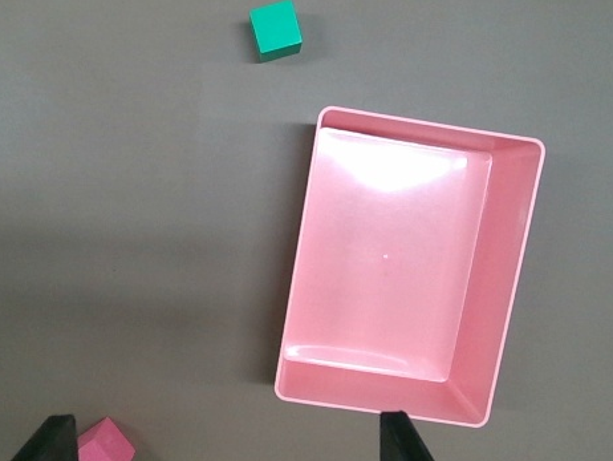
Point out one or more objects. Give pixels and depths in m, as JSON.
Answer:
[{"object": "pink plastic bin", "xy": [409, 263], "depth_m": 0.657}]

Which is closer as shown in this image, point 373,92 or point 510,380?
point 373,92

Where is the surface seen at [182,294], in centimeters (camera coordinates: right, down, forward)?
(-15.7, 8.0, 63.7)

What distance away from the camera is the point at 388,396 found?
0.61m

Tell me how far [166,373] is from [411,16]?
53.5 cm

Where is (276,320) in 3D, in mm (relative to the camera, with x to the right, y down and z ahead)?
(-39, 114, 651)

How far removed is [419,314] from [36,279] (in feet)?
1.60

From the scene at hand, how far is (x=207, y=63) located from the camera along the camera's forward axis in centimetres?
60.9

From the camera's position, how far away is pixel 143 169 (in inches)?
24.28

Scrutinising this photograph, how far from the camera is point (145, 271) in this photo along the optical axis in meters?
0.63

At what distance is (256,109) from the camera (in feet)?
2.04

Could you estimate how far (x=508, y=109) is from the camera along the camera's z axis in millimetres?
644

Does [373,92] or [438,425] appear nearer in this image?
[373,92]

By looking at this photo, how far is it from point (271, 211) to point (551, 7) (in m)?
0.41

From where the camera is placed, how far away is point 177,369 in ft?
2.12

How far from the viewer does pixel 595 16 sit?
0.64 metres

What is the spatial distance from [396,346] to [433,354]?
49 millimetres
